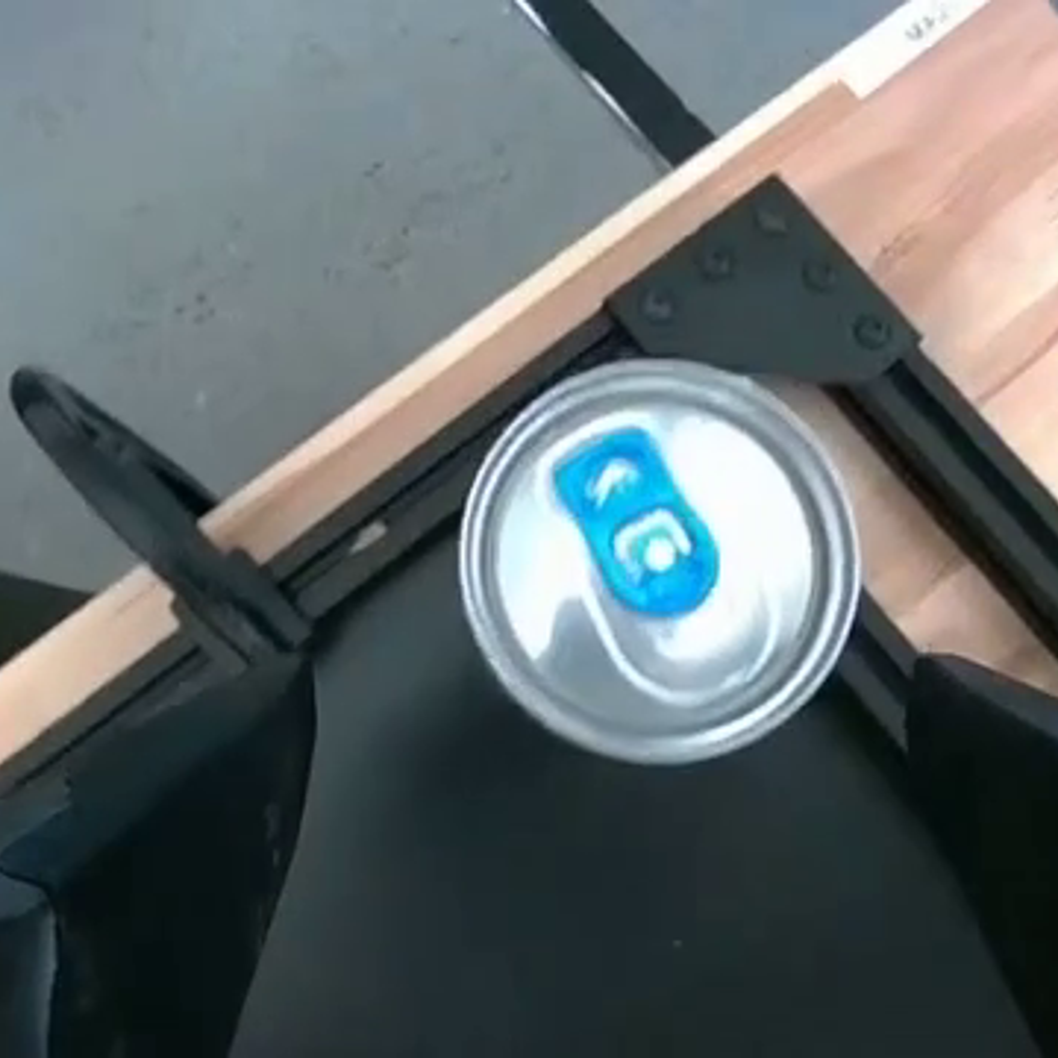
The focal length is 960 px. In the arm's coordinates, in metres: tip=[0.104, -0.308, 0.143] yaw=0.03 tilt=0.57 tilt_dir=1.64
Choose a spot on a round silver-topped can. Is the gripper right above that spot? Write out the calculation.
Round silver-topped can: at (662, 553)
Going straight down, the gripper lands at: (606, 696)
Gap right in the picture ≈ 0.008 m
Gap up in the picture ≈ 0.018 m
Picture right, in the arm's axes = (cos(yaw), sin(yaw)) = (cos(0.03), sin(0.03)) = (1.000, 0.030)
Picture up, in the arm's axes = (-sin(yaw), cos(yaw)) = (-0.030, 1.000)
Move = gap right × picture right + gap up × picture up = 0.008 × (1.000, 0.030) + 0.018 × (-0.030, 1.000) = (0.007, 0.018) m
Goal = tip + move = (0.104, -0.308) + (0.007, 0.018) = (0.111, -0.290) m
Distance to move = √(0.007² + 0.018²) = 0.019 m
Lined up (within 0.02 m)? 0.019 < 0.02, so yes
